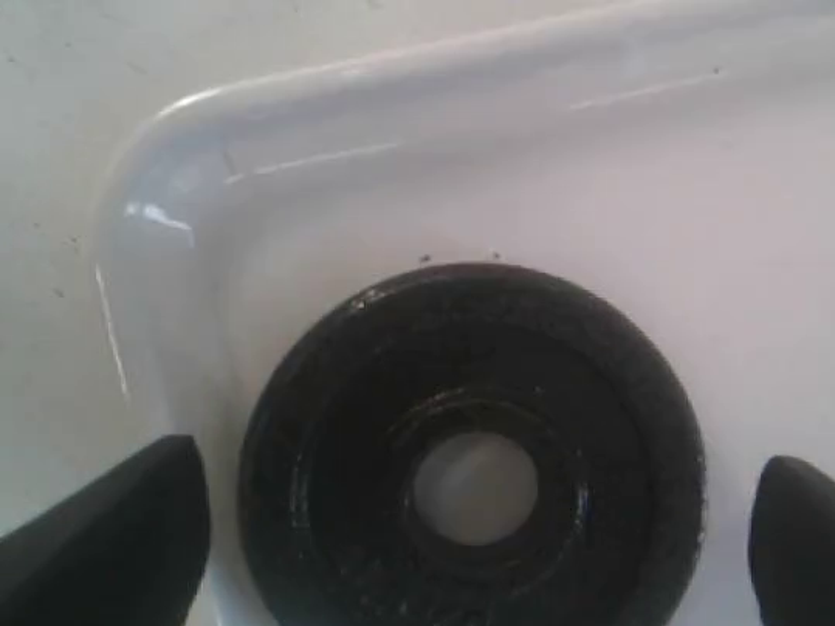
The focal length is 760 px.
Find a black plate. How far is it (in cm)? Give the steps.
Pixel: (473, 488)
Edge pixels: (240, 495), (700, 495)
Size in the image = 700 - 240 = 460 px
True size ~ 8.3 cm
Distance from the camera = focal length * true size / size in the image = 760 * 8.3 / 460 = 13.7 cm
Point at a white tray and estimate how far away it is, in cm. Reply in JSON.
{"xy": [389, 109], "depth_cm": 15.0}
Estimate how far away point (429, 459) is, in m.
0.14
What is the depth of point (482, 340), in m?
0.14
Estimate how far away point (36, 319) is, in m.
0.15
